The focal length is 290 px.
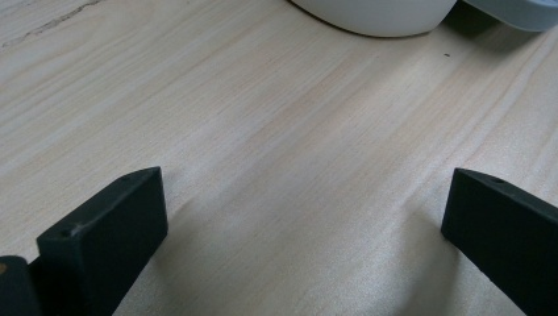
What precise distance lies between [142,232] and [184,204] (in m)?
0.03

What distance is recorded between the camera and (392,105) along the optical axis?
0.12m

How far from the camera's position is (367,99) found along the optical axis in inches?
4.79

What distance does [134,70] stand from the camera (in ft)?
0.42

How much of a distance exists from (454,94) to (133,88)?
14.0 centimetres

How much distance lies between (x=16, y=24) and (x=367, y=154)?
182mm

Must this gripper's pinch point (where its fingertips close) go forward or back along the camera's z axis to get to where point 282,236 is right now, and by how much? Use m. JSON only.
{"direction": "back", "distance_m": 0.017}

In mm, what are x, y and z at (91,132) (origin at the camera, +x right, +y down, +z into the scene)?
(-76, -10, 115)

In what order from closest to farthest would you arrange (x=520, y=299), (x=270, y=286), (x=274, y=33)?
(x=520, y=299) < (x=270, y=286) < (x=274, y=33)

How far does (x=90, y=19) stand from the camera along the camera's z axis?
0.475 feet

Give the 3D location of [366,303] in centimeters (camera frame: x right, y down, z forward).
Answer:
(2.7, 4.4, 8.7)

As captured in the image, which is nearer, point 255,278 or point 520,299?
point 520,299

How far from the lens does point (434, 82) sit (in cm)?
12.6

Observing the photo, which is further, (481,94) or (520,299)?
(481,94)

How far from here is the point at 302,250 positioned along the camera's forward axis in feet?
0.31

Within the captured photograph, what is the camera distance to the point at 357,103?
12.1 cm

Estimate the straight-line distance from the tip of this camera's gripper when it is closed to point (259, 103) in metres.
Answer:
0.04

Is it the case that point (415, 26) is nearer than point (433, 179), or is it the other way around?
point (433, 179)

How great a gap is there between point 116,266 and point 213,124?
67 millimetres

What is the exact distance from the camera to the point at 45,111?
11.9 cm

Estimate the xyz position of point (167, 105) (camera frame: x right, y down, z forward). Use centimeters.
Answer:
(-4.7, -2.2, 12.0)

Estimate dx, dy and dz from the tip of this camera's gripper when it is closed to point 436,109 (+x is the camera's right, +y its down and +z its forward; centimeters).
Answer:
(5.6, -2.8, 0.6)

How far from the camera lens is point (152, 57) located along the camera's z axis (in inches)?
5.23

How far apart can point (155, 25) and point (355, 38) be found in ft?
0.33

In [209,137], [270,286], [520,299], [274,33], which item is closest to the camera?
[520,299]

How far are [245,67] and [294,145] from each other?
4.6cm

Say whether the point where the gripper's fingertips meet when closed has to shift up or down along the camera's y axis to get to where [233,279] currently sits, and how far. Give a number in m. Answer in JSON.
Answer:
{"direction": "down", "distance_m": 0.031}
